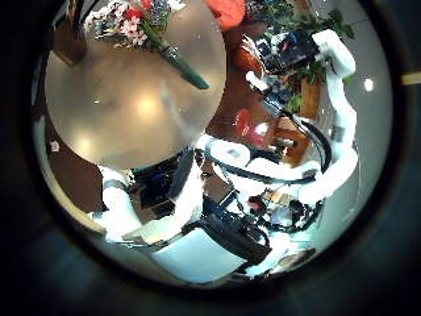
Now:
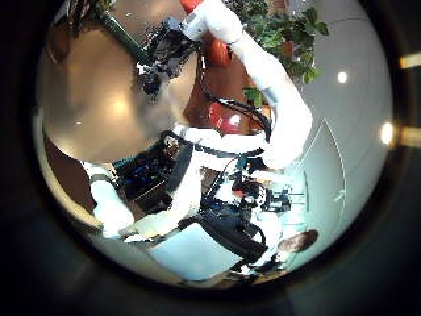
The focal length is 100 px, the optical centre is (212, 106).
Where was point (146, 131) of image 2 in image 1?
[171, 139]
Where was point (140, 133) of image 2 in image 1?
[163, 142]
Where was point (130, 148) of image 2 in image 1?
[152, 156]
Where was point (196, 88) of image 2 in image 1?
[224, 96]
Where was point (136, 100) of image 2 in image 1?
[161, 108]
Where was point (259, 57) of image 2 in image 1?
moved
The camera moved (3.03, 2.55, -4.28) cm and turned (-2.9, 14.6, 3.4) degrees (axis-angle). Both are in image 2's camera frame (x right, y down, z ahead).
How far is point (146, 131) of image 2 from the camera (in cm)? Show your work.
In image 1: (171, 139)
Lens distortion: too large to triangulate
Depth ≈ 37.1 cm
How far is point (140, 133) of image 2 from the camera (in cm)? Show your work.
In image 1: (163, 142)
Lens distortion: too large to triangulate
Depth ≈ 34.3 cm
